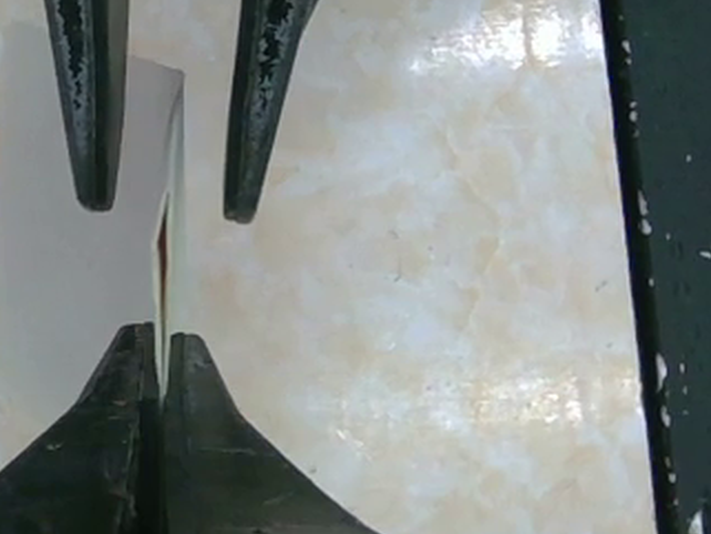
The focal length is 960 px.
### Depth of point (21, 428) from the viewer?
Close to 39.4 centimetres.

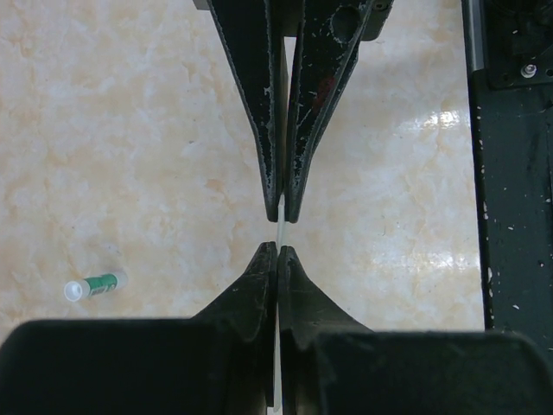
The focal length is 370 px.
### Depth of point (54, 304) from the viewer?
Close to 45.2 centimetres.

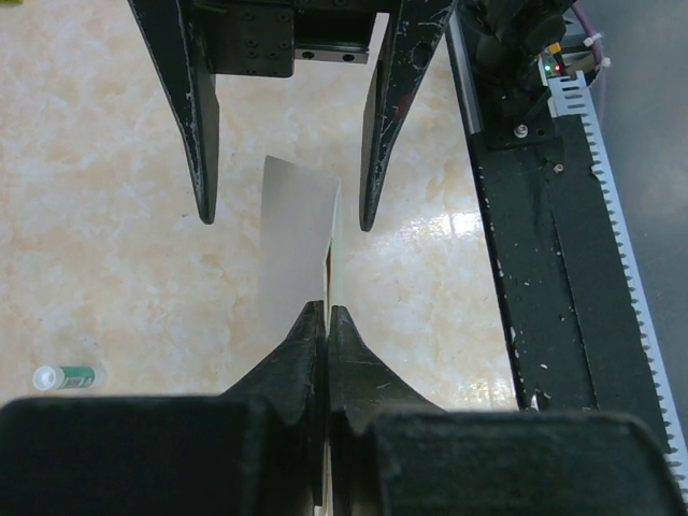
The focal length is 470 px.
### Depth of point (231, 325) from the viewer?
Close to 45.3 centimetres.

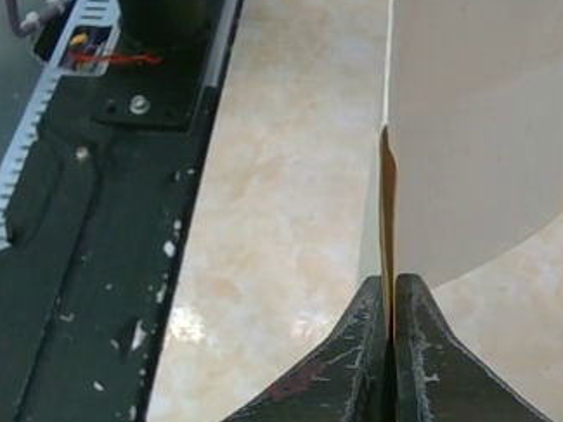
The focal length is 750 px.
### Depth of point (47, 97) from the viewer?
Close to 58.0 centimetres.

